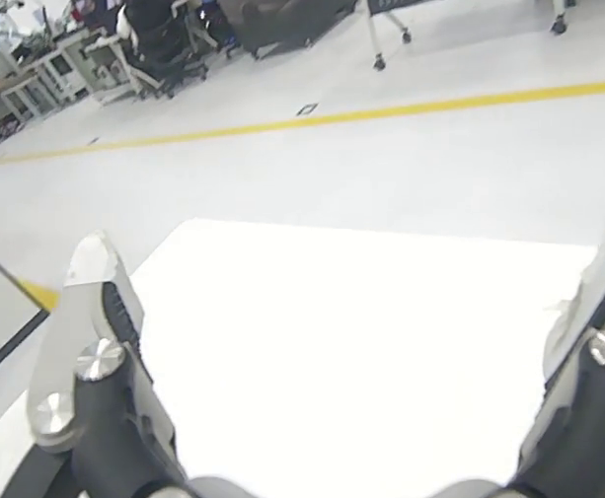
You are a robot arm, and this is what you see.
farther from camera: the spot at pixel (480,321) or the spot at pixel (488,475)?
Answer: the spot at pixel (480,321)
How far does the spot at pixel (418,140) lie from the point of view of this shot (feet)?
Answer: 7.1 ft
How far does the spot at pixel (463,217) lie from the point of view of this shot (feet)?
Answer: 5.4 ft
State how much farther from the camera the spot at pixel (97,106) is than the spot at pixel (583,68). Measure in feet.
Answer: 14.0 ft
